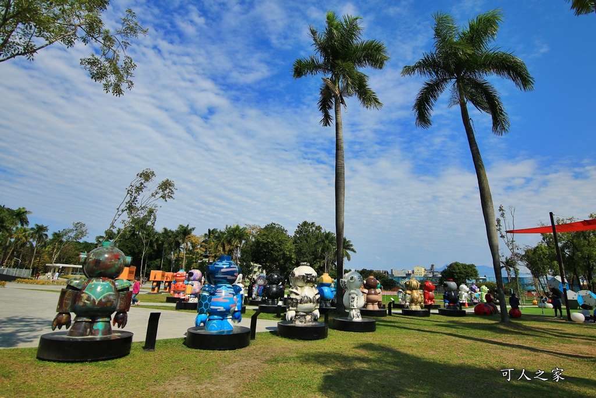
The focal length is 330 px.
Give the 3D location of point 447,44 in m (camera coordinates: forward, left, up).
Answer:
(13.77, -6.22, 6.40)

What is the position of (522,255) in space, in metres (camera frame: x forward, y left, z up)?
(36.38, -24.65, -6.19)

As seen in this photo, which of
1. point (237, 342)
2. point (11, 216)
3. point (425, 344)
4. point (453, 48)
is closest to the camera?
point (237, 342)

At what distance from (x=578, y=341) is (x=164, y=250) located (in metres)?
52.1

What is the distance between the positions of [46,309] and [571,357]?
16540 millimetres

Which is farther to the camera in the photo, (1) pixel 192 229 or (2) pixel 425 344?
(1) pixel 192 229

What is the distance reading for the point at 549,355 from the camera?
7711mm

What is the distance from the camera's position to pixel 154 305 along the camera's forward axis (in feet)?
56.7

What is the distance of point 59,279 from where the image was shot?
153 feet

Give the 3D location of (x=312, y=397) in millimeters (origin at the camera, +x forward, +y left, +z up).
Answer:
(4496, -193, -2688)

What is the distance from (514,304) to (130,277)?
26288 mm

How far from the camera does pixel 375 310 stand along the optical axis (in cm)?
1466

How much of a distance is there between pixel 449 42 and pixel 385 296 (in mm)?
27514

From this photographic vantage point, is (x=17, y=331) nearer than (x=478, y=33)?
Yes

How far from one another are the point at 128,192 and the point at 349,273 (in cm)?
1730

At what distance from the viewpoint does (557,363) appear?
6965 millimetres

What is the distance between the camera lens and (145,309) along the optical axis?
1532cm

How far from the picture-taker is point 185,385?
4.84 m

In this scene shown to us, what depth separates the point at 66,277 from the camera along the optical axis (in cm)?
4253

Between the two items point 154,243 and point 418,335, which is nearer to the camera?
point 418,335

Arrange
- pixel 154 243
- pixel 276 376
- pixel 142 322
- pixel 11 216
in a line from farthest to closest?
pixel 154 243 > pixel 11 216 > pixel 142 322 > pixel 276 376

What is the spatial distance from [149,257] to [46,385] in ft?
184

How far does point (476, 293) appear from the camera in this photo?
25781 millimetres
